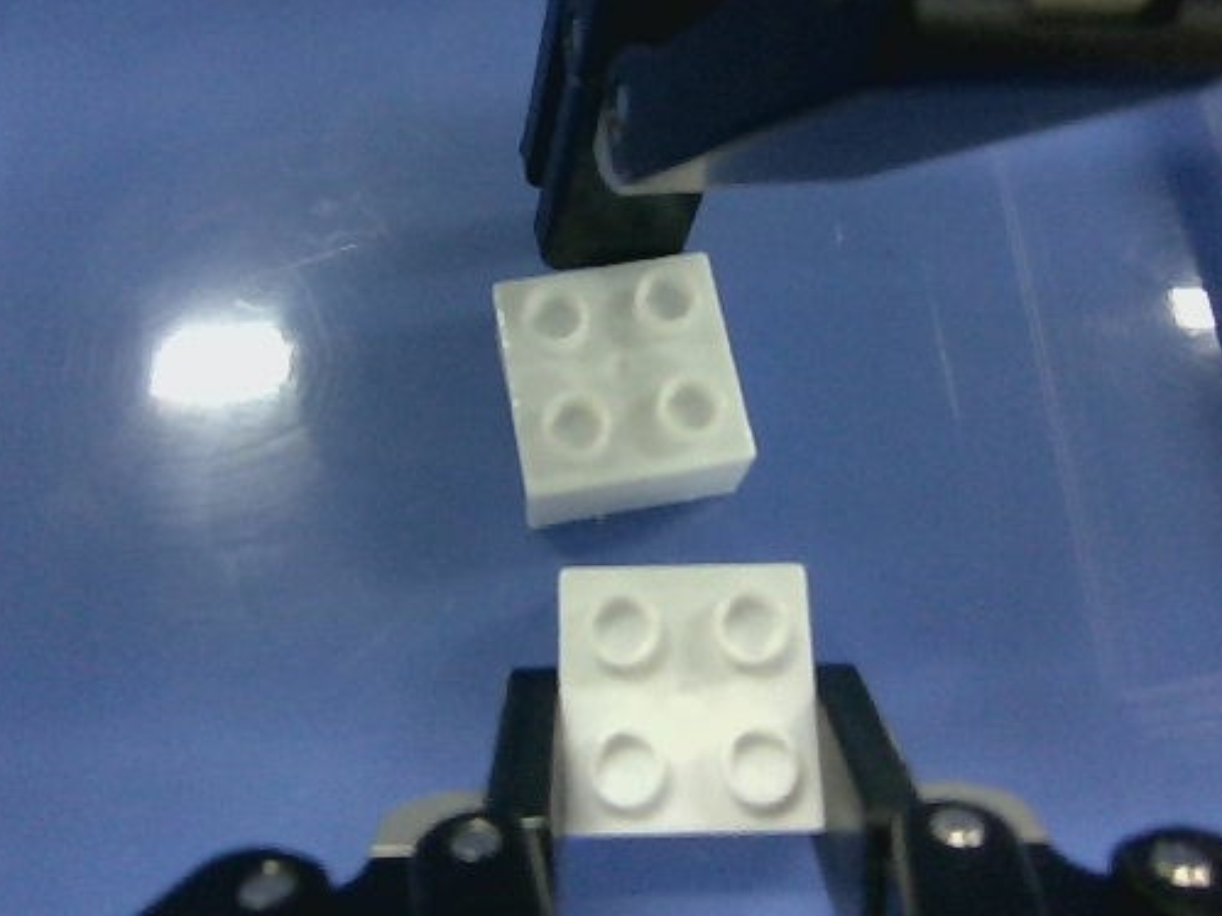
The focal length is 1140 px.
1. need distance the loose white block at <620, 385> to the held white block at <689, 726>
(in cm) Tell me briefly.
About 4.5 cm apart.
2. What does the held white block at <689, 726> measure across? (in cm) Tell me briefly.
I'd put it at 3.1 cm.
